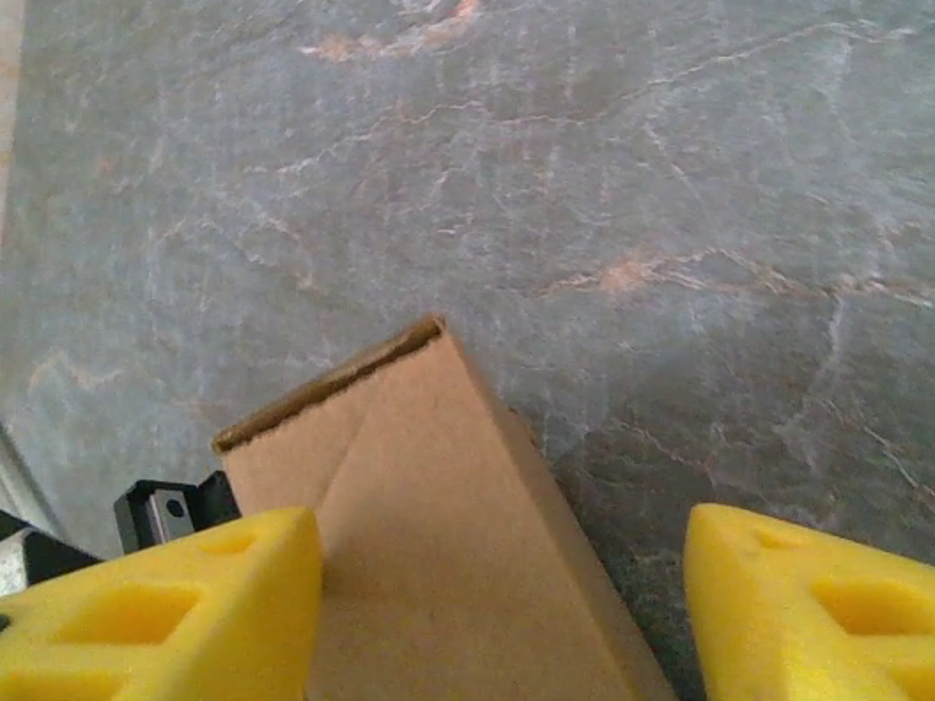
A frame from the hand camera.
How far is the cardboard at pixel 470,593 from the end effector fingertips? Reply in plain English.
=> The Euclidean distance from the gripper fingertips to the cardboard at pixel 470,593 is 1.0 centimetres.
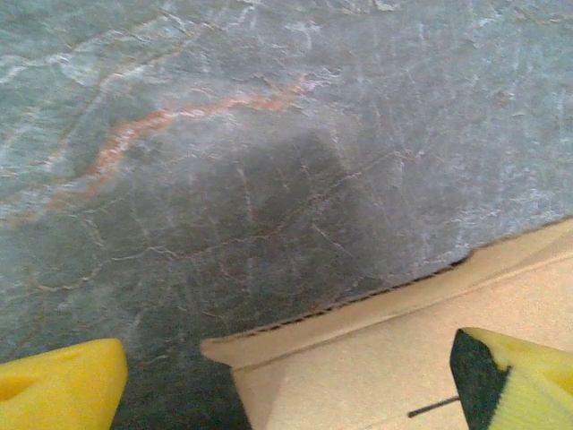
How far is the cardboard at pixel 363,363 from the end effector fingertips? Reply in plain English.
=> The Euclidean distance from the gripper fingertips to the cardboard at pixel 363,363 is 11.0 centimetres.
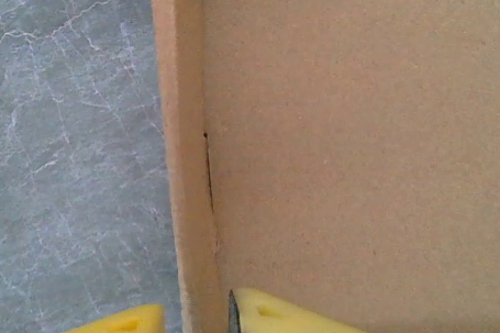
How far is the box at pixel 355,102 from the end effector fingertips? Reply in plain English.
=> The Euclidean distance from the gripper fingertips to the box at pixel 355,102 is 8.4 centimetres.
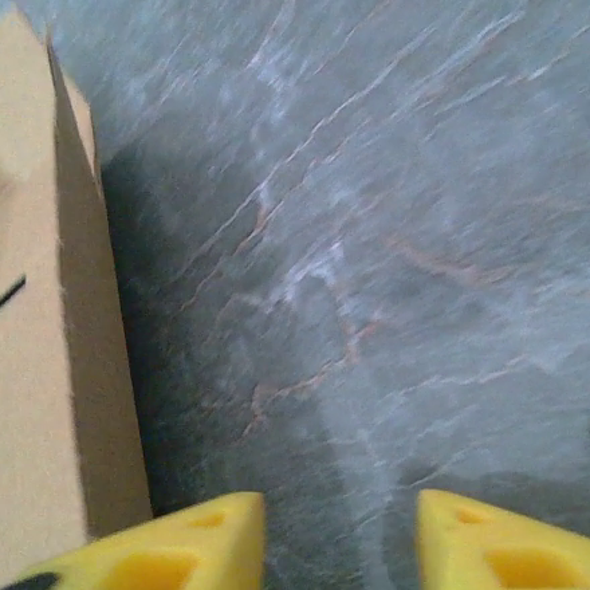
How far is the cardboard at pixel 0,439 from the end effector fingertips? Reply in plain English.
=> The Euclidean distance from the gripper fingertips to the cardboard at pixel 0,439 is 16.0 centimetres.
